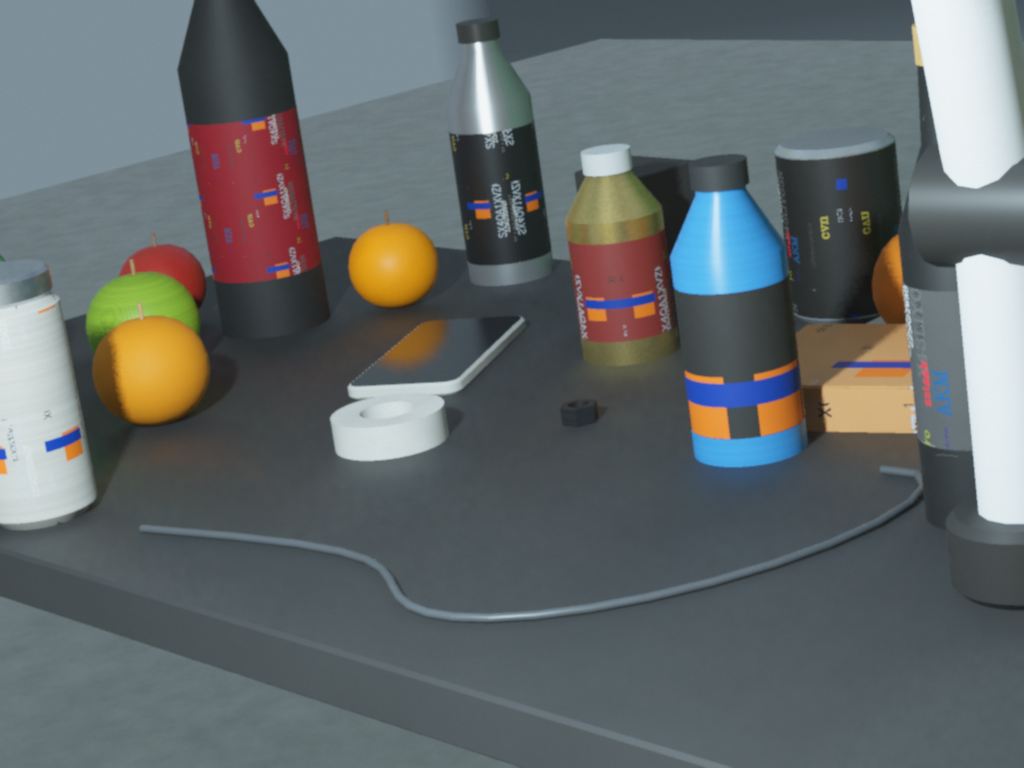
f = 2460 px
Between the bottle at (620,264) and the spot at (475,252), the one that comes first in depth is the bottle at (620,264).
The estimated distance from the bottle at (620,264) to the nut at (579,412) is 0.13 metres.
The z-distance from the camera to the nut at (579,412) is 1.38 metres.
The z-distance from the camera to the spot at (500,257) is 1.74 metres.
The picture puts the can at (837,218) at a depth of 1.49 metres.
